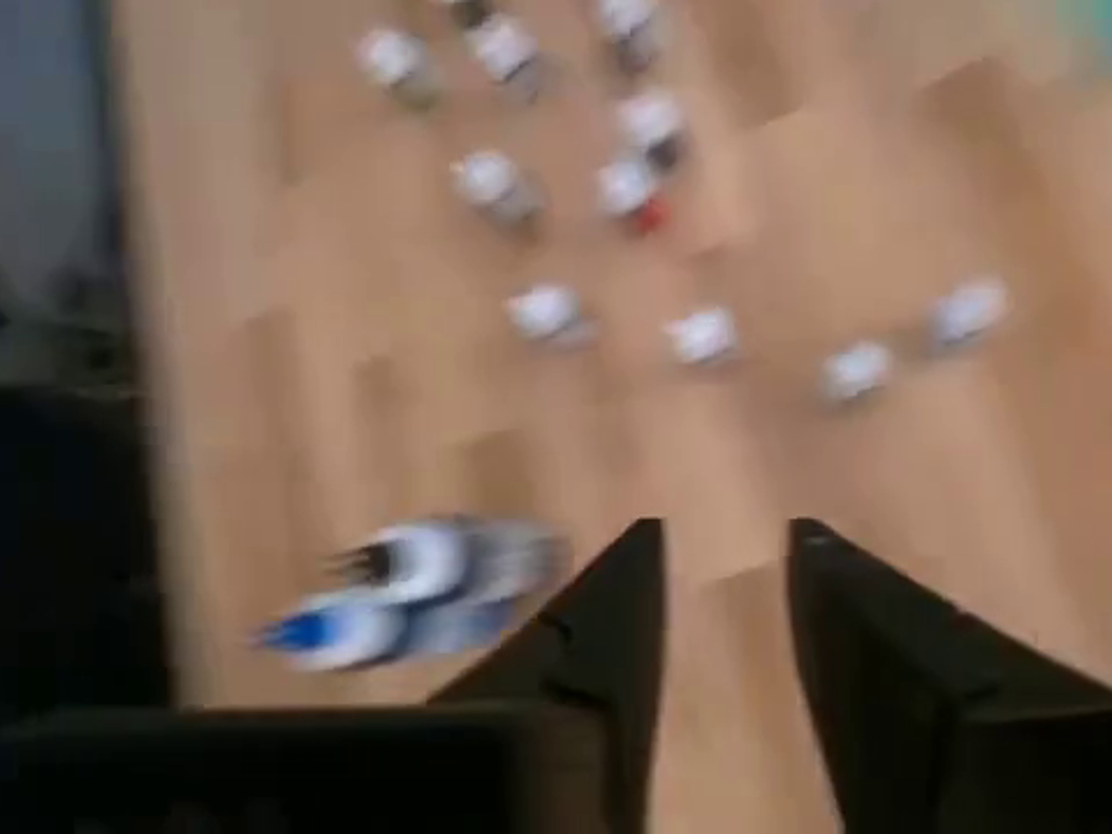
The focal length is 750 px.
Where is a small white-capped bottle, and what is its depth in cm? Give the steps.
Pixel: (492, 184)
Edges: (466, 158), (534, 226)
Span in pixels = √((534 - 466)² + (226 - 158)²) = 96 px
True span ≈ 4.7 cm
Distance = focal length × true span / span in pixels = 750 × 4.7 / 96 = 36.7 cm
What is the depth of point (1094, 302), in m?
0.29
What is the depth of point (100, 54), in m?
0.51
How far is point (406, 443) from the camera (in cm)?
38.0
